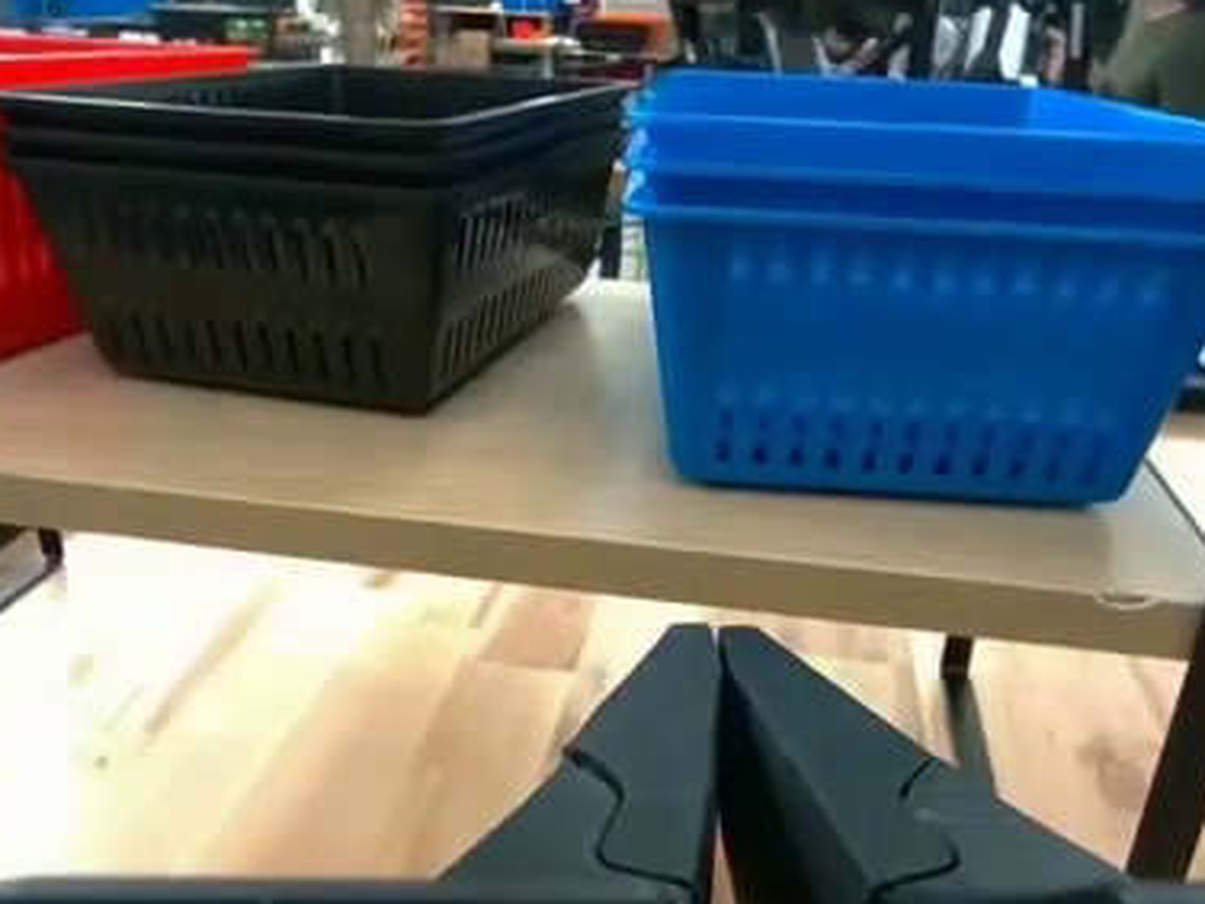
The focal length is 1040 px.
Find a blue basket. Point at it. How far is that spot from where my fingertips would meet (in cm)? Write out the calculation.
Where the fingertips would meet: at (734, 678), depth ≈ 11.0 cm
Blue basket: at (911, 357), depth ≈ 19.5 cm
Ahead = object depth − fingertip depth = 19.5 − 11.0 = 8.5 cm
Right of the fingertips ≈ 4.1 cm
Down from the fingertips ≈ -4.5 cm
Total distance = √(ahead² + right² + down²) = √(8.5² + 4.1² + (-4.5)²) = 10.5 cm
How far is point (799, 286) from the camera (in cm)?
18.9
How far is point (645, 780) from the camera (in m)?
0.07
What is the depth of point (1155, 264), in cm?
17.7
